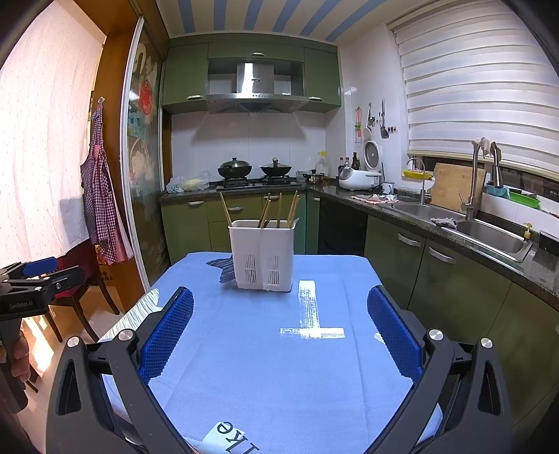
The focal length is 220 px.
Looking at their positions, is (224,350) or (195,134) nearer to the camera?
(224,350)

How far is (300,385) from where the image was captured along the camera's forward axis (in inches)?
10.08

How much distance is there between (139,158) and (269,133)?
1.441m

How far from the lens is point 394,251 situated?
2.915 ft

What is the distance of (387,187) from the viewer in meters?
1.468

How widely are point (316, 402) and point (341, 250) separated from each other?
1.241 metres

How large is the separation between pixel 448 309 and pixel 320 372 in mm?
637

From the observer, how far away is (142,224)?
1276 mm

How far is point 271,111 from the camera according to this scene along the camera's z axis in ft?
6.935

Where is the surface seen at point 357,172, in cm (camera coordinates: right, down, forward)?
(61.2, -44.5, 152.7)

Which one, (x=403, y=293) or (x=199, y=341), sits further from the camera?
(x=403, y=293)

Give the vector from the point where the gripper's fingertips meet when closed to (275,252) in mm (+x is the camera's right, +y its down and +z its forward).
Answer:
(-6, 12, 342)

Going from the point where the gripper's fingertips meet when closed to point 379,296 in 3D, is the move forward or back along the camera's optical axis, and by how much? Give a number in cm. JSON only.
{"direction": "back", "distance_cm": 3.3}

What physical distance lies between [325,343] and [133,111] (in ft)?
5.273

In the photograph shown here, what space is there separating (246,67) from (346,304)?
2.198 metres

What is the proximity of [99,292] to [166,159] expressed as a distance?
150.5 centimetres

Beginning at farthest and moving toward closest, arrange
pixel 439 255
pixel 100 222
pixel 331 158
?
pixel 331 158 → pixel 100 222 → pixel 439 255

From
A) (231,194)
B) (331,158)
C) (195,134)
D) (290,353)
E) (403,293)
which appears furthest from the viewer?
(331,158)

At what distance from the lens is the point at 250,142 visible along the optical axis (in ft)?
7.217

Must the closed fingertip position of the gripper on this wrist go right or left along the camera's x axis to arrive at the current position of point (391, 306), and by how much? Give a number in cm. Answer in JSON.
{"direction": "right", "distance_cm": 5.2}

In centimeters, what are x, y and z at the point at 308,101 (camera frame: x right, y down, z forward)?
(28.7, -121.0, 173.9)

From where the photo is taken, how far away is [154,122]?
147.5cm

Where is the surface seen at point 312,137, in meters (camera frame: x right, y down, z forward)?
(0.411, -1.096, 2.348)

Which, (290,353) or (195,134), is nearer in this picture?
(290,353)

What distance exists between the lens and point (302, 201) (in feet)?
6.373

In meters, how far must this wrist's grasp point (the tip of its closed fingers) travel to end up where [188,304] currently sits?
0.055

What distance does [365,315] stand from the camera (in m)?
0.400
